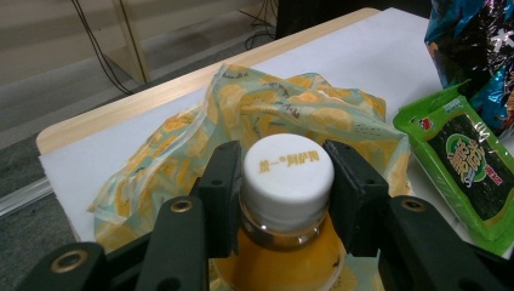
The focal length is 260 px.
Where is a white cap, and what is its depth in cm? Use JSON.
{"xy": [289, 170], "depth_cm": 8.6}
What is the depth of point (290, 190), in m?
0.080
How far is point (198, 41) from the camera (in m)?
1.873
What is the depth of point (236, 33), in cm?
200.3
